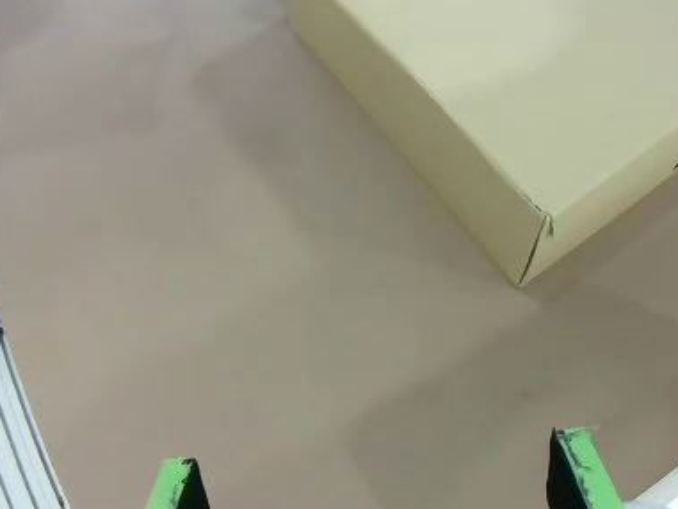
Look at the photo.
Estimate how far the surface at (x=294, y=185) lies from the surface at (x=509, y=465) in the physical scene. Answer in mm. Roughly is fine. About 274 millimeters, straight-line.
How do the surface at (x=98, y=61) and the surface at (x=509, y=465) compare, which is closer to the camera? The surface at (x=509, y=465).
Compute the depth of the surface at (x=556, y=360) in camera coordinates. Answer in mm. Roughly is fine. 441 millimeters.
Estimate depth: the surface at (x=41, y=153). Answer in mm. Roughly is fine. Around 572 millimeters.
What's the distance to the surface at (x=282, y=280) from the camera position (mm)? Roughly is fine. The surface at (x=282, y=280) sits about 490 millimeters away.
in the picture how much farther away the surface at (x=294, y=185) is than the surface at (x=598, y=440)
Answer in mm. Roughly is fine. It's 108 millimeters deeper.
